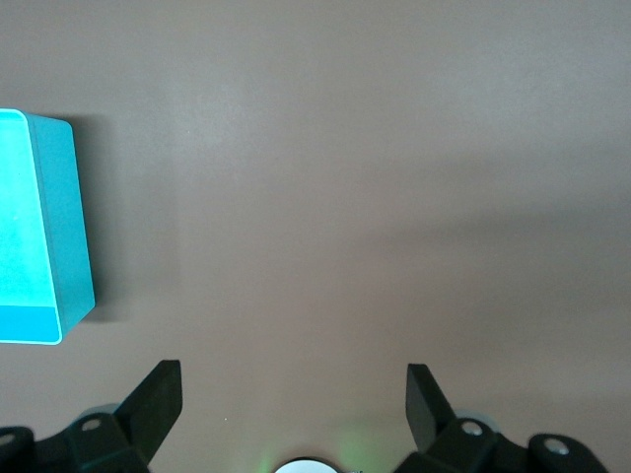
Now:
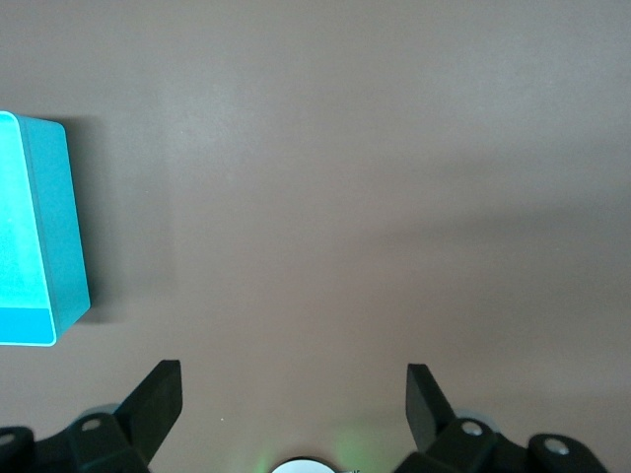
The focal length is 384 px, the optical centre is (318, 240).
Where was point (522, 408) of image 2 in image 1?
[525, 410]
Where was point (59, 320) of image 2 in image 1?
[65, 319]
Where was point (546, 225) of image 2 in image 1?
[552, 227]
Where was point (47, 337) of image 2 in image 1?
[53, 335]
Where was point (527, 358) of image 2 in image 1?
[532, 360]
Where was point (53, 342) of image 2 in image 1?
[59, 340]
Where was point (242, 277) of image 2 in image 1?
[247, 277]
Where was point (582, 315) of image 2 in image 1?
[586, 318]
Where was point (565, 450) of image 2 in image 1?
on the gripper
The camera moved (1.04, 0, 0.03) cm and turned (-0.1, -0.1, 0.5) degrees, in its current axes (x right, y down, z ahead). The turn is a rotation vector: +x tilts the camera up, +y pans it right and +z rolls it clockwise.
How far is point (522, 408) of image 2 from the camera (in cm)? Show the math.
Same point in image 1: (525, 410)
Lens distortion: small
Corrected for the turn = (525, 410) rotated by (0.1, 0.1, -0.5) degrees = (527, 408)
Disparity in x = 527 - 522 = 5 px, too small to triangulate
Depth ≈ 66.7 cm
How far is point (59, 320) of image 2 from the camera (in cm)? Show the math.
Same point in image 1: (65, 319)
Lens distortion: small
Corrected for the turn = (65, 319) rotated by (0.1, 0.1, -0.5) degrees = (67, 320)
Disparity in x = 67 - 59 = 8 px, too small to triangulate
Depth ≈ 55.8 cm
